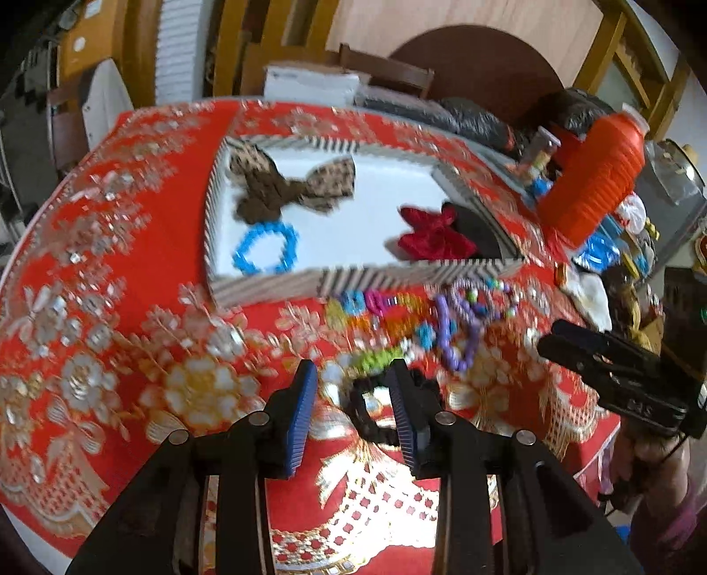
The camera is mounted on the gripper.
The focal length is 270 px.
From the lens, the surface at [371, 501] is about 136 millimetres away.
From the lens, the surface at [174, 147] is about 302 millimetres away.
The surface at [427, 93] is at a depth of 937 millimetres.
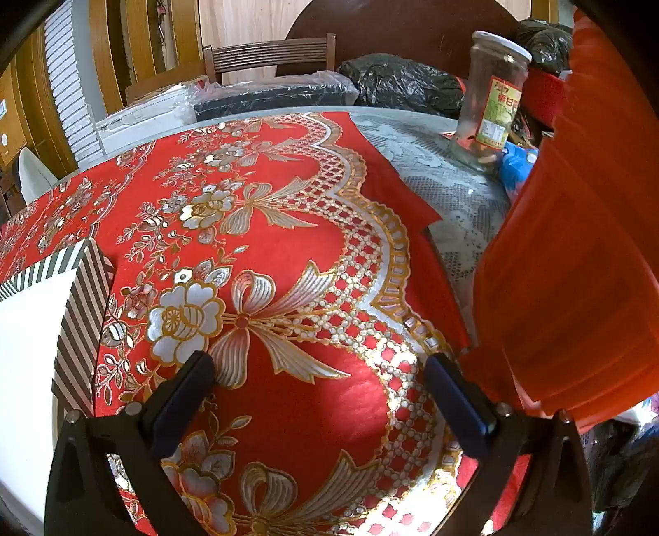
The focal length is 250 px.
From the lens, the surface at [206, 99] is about 366 millimetres away.
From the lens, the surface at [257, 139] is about 267 millimetres away.
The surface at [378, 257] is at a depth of 149 millimetres.
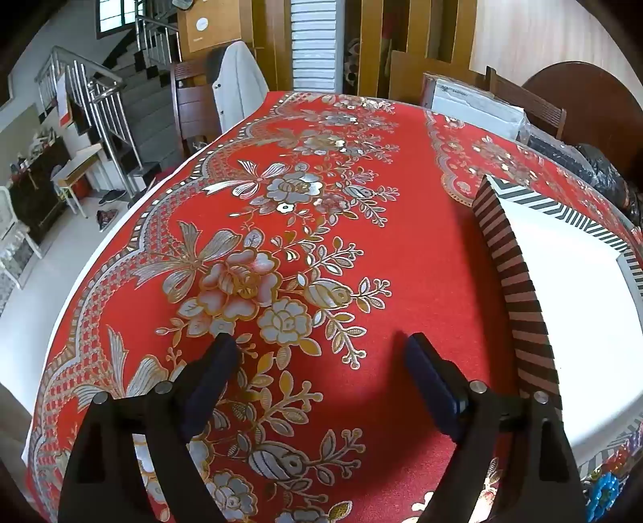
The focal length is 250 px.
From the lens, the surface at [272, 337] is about 123 millimetres away.
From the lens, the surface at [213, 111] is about 798 millimetres away.
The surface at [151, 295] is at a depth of 136 millimetres.
